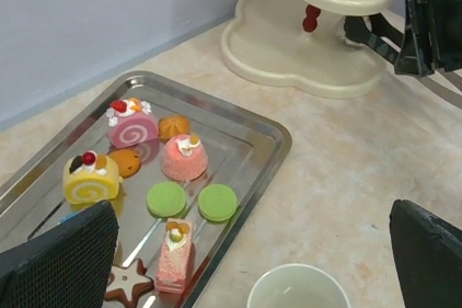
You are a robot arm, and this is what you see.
Q: Report x, y, z in mm for the pink cake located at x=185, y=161, relative to the camera, with axes x right, y down, z forward.
A: [-78, 12, 546]
